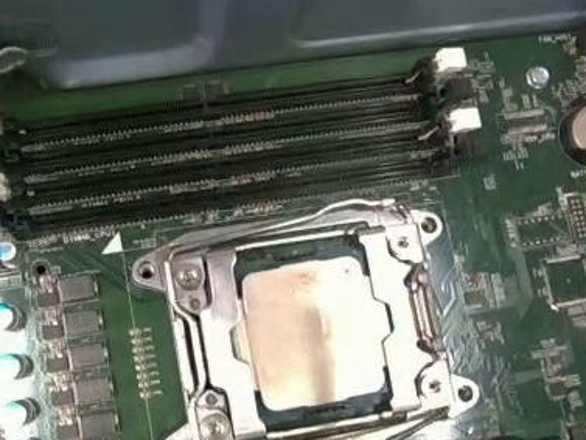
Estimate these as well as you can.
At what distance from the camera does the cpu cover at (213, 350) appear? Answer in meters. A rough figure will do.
0.18
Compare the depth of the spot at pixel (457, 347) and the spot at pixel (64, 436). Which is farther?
spot at pixel (457, 347)
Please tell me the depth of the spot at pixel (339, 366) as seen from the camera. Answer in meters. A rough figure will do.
0.19
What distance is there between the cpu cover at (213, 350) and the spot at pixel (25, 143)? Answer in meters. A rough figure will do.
0.09
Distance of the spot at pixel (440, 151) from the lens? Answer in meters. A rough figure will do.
0.21
